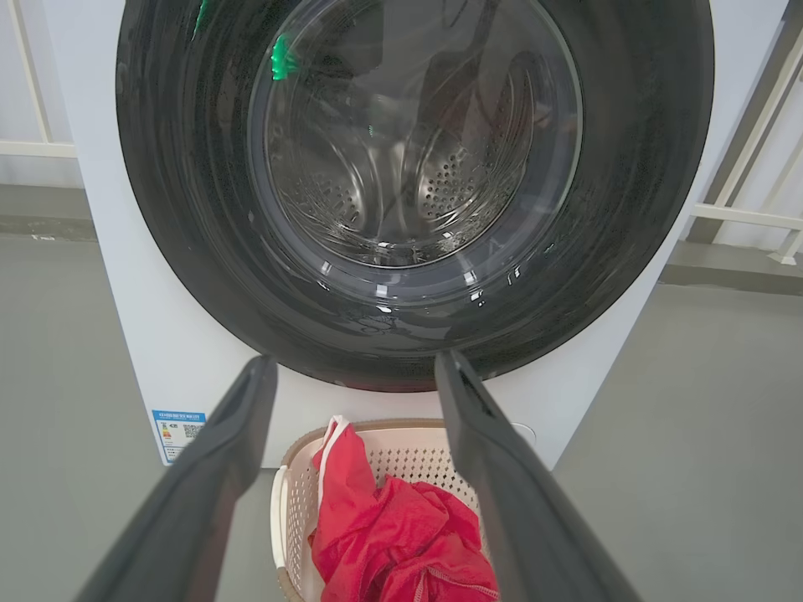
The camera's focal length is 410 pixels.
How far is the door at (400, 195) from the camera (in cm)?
33.7
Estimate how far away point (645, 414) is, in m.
0.723
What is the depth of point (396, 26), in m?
0.304
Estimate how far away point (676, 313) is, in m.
1.049
